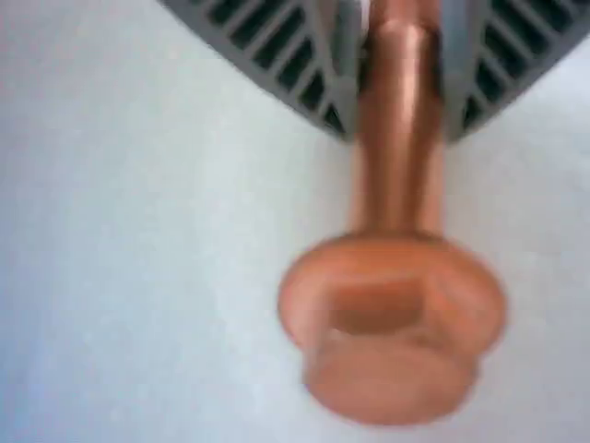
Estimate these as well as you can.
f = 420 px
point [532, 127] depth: 9.0 cm
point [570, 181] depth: 9.9 cm
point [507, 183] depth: 10.0 cm
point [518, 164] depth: 9.6 cm
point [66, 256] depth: 13.1 cm
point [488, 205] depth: 10.5 cm
